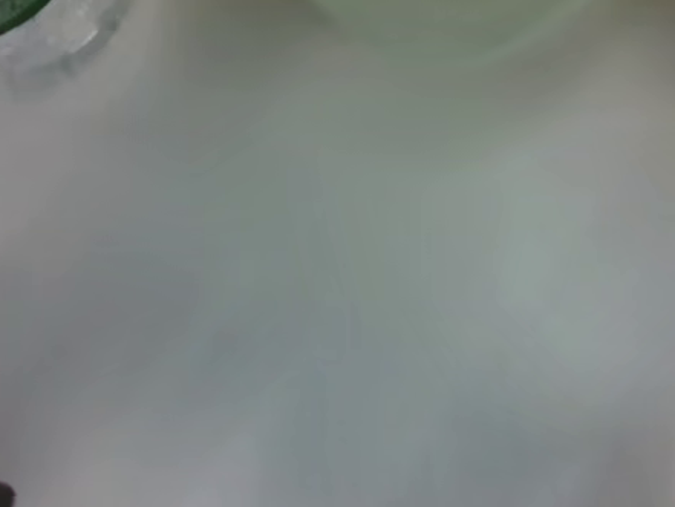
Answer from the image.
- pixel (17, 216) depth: 10 inches
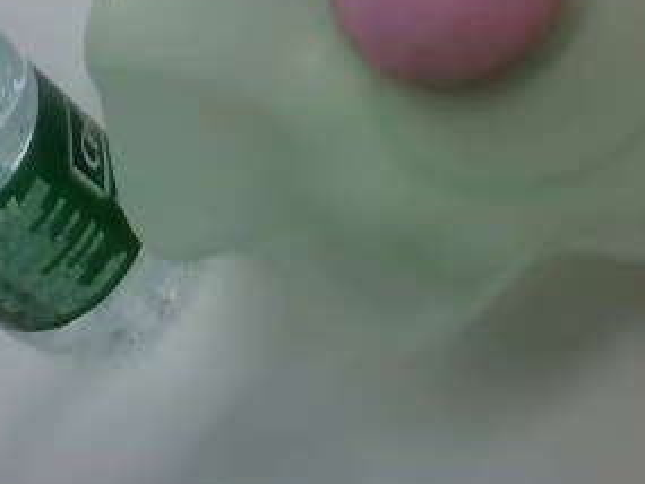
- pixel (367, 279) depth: 14 inches
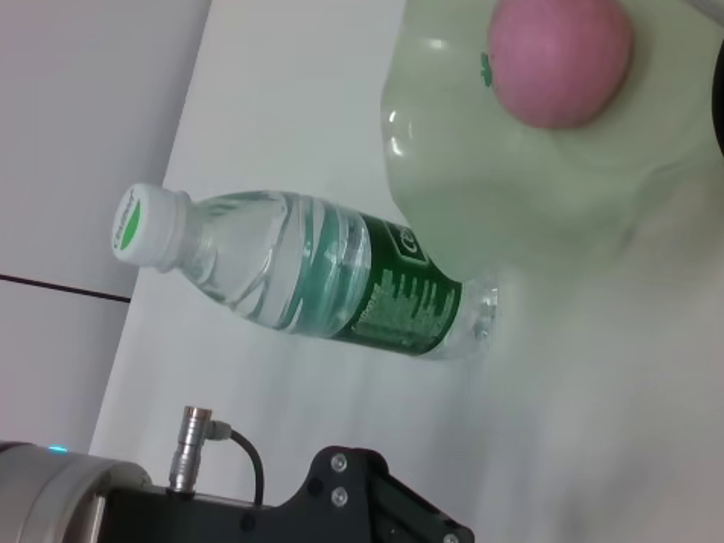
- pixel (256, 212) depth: 15 inches
